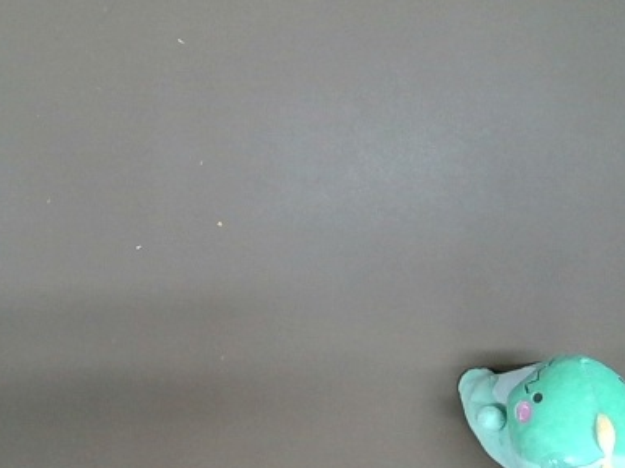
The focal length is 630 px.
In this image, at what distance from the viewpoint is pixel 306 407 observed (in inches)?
24.65

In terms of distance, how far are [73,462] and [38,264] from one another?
8.07 inches

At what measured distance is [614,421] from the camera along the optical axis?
0.458m

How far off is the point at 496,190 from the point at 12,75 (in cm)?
48.3

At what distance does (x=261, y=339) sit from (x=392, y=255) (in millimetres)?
155

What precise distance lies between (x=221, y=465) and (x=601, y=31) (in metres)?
0.571

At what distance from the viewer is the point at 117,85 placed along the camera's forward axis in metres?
0.610

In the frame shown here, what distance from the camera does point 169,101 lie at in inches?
24.13

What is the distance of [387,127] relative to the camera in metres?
0.622

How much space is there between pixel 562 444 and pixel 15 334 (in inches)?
20.16

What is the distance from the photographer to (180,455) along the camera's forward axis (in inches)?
24.48

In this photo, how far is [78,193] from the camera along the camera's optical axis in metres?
0.612

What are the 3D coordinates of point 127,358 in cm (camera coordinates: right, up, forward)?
(-18.6, -12.5, 61.7)

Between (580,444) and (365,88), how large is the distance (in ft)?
1.211

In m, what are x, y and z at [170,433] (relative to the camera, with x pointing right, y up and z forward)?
(-0.144, -0.203, 0.621)

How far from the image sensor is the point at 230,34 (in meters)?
0.613

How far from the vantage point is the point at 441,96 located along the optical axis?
0.623m

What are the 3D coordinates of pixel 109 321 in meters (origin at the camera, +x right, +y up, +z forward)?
(-0.203, -0.087, 0.616)
